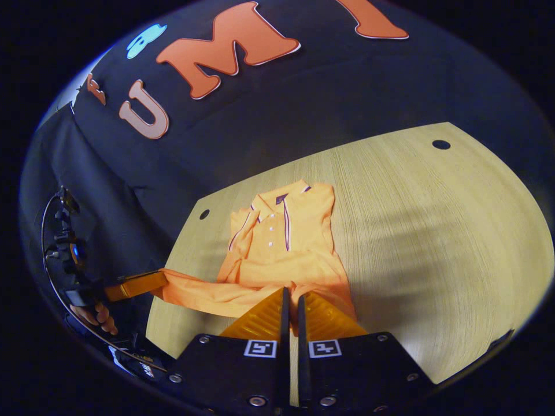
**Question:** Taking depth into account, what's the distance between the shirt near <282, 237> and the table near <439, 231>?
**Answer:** 11.3 inches.

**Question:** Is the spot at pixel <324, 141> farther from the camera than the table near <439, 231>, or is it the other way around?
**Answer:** The spot at pixel <324, 141>.

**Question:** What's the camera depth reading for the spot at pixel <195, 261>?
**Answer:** 18.4 inches.

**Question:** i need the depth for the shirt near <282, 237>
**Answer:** 14.3 inches.

